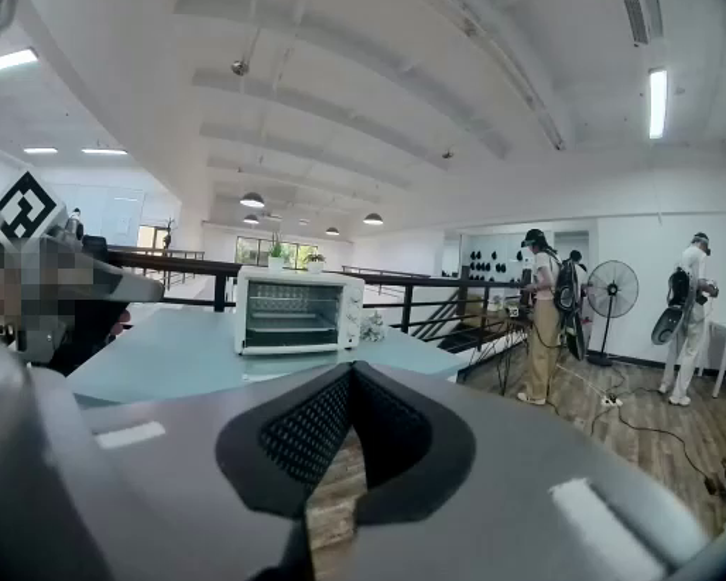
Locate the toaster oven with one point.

[295, 310]

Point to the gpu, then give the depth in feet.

No gpu in this image.

